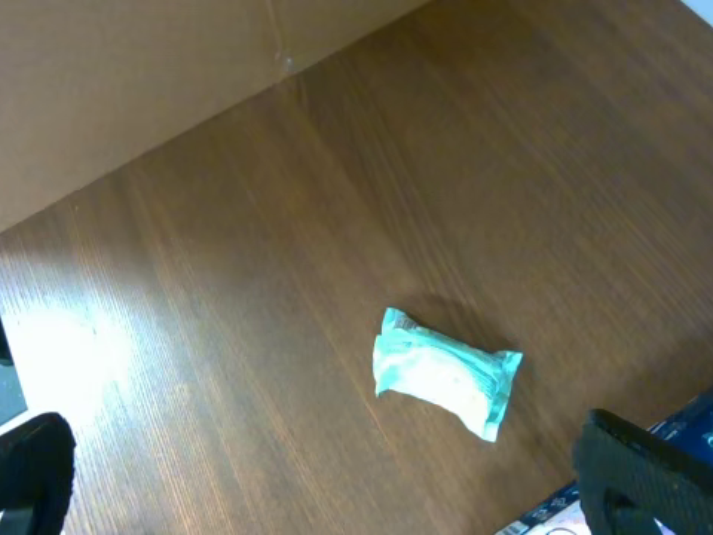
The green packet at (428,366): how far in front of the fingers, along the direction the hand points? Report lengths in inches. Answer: About 9.6 inches, forward only.
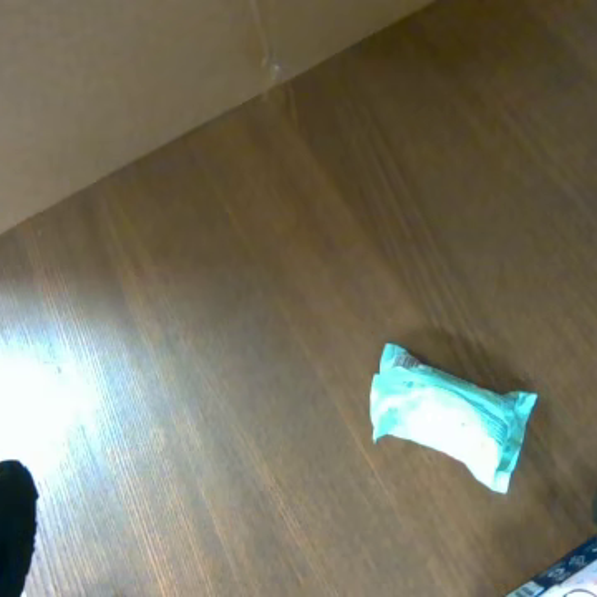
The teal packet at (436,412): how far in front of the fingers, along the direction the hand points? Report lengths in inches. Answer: About 9.6 inches, forward only.
